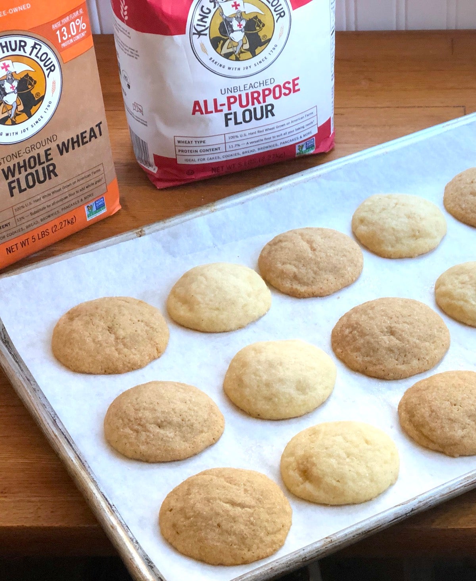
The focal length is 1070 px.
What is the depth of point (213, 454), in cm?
59.6
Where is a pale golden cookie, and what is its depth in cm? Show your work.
Position in the image: (226, 517)
Edges: (158, 517), (290, 516)
Apparent span = sqrt((290 - 158)**2 + (517 - 516)**2) = 132 px
True span ~ 6.8 cm
Distance = focal length * true span / apparent span = 1070 * 6.8 / 132 = 55.1 cm
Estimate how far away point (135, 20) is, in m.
0.695
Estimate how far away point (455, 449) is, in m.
0.582
